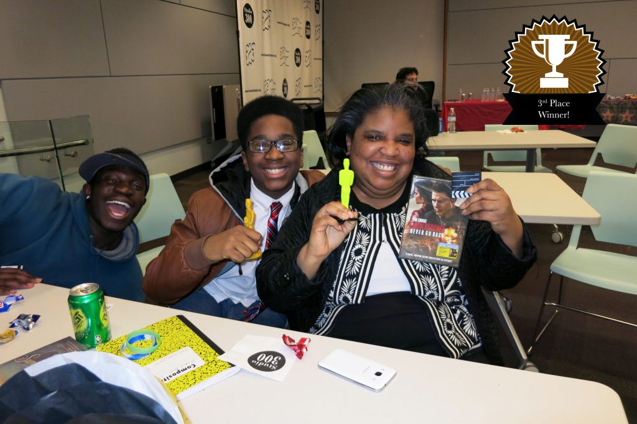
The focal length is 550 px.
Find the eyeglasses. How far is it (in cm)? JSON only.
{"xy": [269, 143], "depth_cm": 140.7}
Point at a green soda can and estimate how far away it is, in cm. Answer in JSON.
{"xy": [89, 314], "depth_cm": 99.4}
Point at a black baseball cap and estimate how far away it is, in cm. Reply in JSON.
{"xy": [110, 160], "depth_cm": 137.5}
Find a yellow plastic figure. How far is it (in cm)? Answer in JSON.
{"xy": [250, 224], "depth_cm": 128.3}
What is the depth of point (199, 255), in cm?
124.8
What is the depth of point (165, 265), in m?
1.297
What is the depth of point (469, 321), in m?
1.244
